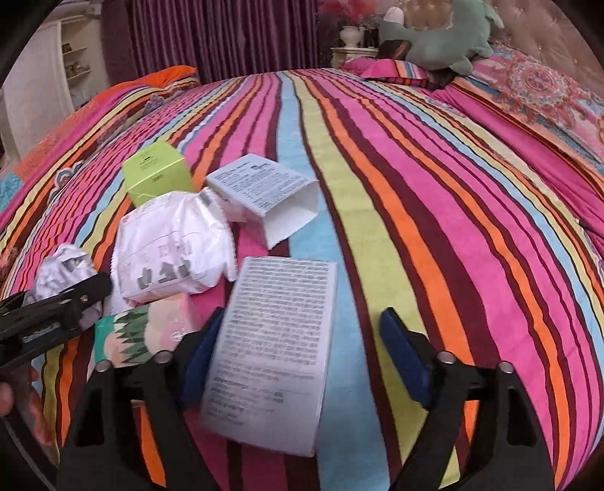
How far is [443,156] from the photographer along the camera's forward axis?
0.245 m

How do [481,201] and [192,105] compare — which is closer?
[481,201]

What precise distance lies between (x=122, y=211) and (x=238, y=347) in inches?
9.32

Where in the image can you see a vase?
(351, 42)

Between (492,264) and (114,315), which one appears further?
(492,264)

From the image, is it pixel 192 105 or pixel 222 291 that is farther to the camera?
pixel 192 105

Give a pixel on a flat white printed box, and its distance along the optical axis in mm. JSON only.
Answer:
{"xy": [276, 348], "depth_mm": 83}

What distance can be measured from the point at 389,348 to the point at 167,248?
131 millimetres

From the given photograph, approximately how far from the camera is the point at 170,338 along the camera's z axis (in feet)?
0.294

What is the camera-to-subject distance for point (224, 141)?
28.8cm

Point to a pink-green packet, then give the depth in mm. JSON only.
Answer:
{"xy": [151, 332], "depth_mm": 91}

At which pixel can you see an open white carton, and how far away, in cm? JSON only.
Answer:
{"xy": [268, 193], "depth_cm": 14.5}

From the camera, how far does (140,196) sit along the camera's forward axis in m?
0.151

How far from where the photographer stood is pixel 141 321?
96 millimetres

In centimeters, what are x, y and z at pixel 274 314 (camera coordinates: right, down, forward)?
(-1.3, 2.7, 9.2)

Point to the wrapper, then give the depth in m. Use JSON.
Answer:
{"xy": [174, 246], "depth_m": 0.118}

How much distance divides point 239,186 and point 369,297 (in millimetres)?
113

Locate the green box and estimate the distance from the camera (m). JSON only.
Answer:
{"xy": [159, 170], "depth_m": 0.154}

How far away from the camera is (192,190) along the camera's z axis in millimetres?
192

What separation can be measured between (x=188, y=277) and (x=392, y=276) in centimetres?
12.0

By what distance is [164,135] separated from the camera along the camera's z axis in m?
0.358

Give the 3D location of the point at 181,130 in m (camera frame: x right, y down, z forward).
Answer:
(-0.242, -0.228, 0.357)

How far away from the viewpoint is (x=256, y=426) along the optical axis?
0.064 meters
